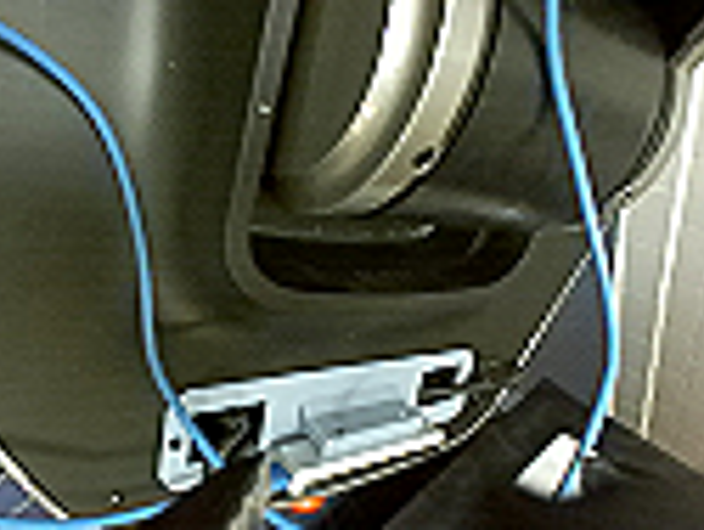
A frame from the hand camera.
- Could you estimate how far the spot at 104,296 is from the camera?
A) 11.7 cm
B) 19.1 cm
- B)
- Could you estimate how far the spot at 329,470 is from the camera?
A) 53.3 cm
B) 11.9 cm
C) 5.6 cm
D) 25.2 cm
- D)
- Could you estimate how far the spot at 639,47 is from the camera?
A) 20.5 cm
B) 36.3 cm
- A)
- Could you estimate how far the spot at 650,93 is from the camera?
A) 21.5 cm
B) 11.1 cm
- A)
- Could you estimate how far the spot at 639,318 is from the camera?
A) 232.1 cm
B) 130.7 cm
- B)
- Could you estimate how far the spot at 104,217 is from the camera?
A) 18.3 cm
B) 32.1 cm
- A)
